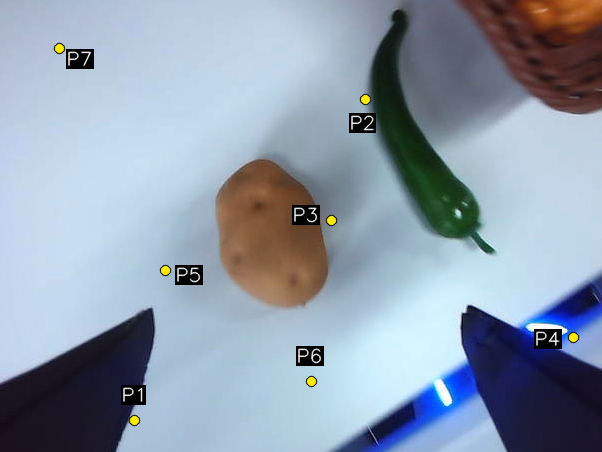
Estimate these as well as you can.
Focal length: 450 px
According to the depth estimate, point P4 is 28.9 cm from the camera.
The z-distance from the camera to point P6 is 30.6 cm.
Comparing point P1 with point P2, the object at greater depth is point P2.
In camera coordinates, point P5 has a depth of 32.5 cm.
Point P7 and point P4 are 41.9 cm apart.
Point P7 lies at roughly 35.4 cm from the camera.
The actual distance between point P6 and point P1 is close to 23.5 cm.
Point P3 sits 31.1 cm from the camera.
